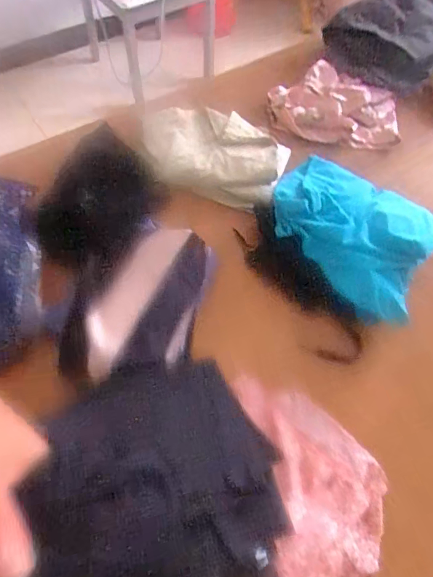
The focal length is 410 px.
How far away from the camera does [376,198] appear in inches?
28.87

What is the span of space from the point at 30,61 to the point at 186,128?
1.574 metres

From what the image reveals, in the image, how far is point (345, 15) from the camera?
0.937 meters

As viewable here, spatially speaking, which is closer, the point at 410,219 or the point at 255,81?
the point at 410,219

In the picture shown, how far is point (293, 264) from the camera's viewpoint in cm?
69.7

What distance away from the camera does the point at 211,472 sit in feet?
1.436

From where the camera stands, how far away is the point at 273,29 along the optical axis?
225.0cm

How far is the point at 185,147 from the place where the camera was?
81.2cm

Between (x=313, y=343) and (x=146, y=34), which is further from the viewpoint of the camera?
(x=146, y=34)

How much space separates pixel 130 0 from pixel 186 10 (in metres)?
0.404

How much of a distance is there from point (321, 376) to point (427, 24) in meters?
0.835

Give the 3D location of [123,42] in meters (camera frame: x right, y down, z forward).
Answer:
(-0.427, -1.127, 1.896)

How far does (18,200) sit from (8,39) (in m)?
2.034

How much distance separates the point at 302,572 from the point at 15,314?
48.6 cm

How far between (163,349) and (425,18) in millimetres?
952

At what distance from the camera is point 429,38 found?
3.024 ft

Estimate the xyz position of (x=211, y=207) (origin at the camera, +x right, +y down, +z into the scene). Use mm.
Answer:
(-10, -152, 779)

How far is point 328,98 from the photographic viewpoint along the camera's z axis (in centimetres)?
90.3

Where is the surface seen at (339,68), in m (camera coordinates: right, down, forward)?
(0.281, -0.501, 0.941)

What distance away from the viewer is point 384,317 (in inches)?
25.21

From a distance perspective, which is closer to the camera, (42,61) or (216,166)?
(216,166)

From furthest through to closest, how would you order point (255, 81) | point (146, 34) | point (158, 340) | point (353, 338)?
point (146, 34)
point (255, 81)
point (353, 338)
point (158, 340)

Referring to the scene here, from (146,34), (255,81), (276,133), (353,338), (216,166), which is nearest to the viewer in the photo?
(353,338)
